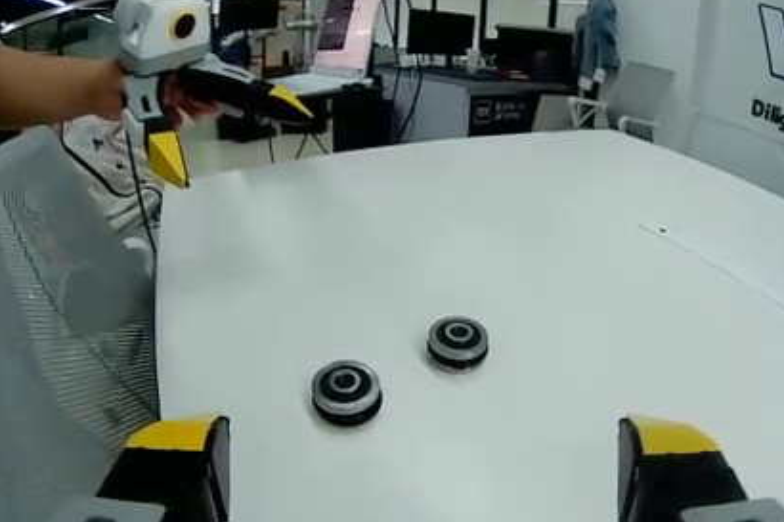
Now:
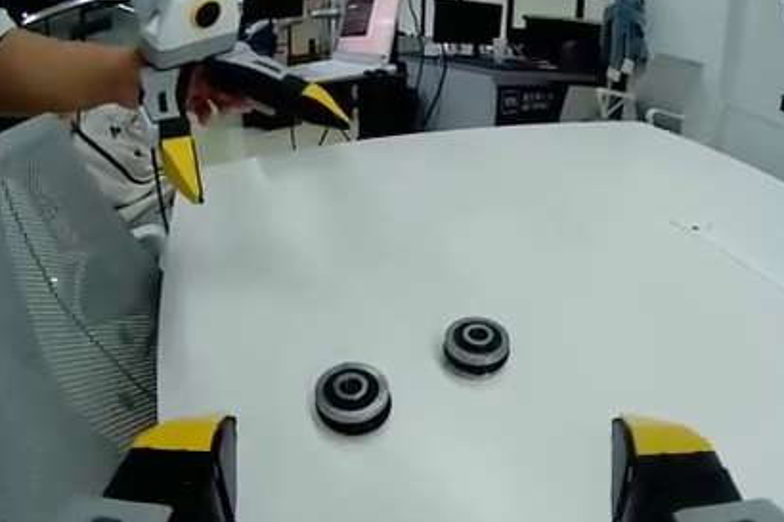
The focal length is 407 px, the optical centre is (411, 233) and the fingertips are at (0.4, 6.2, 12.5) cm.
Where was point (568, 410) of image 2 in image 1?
[553, 406]
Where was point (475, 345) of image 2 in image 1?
[456, 341]
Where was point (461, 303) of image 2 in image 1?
[442, 303]
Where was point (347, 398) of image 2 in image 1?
[341, 392]
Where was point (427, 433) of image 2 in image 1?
[416, 426]
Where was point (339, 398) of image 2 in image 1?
[334, 392]
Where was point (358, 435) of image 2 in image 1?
[351, 426]
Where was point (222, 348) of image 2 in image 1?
[216, 350]
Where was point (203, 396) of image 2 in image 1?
[198, 397]
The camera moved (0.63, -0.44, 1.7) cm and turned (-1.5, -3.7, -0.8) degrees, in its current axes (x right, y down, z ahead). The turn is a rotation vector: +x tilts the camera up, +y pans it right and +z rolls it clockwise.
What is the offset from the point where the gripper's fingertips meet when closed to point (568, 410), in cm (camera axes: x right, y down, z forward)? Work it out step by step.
In image 1: (553, 406)
Lens distortion: too large to triangulate
Estimated depth ≈ 21.9 cm
Right of the camera ≈ 9.6 cm
Down from the camera ≈ 10.8 cm
Offset = (right, down, depth) − fingertips = (9.6, 10.8, 21.9) − (0.4, 6.2, 12.5) = (9.2, 4.6, 9.4) cm
Would closing now pinch that exact spot? no
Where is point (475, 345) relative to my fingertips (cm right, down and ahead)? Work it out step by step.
In image 1: (456, 341)
Lens distortion: small
Corrected for the turn = (456, 341) rotated by (1.5, 3.7, 0.8) degrees = (481, 331)
Shift in y = 331 − 345 = -14 px
Pixels from centre = 331 − 233 = 98 px
Depth = (focal length × move down − pixels from centre × move ahead) ÷ shift = (407 × (-0.44) − 98 × 1.7) ÷ (-14) = (-179.08 − 166.6) ÷ (-14) = -345.68 ÷ (-14) = 24.7 cm
Right of the camera ≈ 4.0 cm
Down from the camera ≈ 7.0 cm
Offset = (right, down, depth) − fingertips = (4.0, 7.0, 24.7) − (0.4, 6.2, 12.5) = (3.6, 0.8, 12.2) cm
Would closing now pinch that exact spot? no
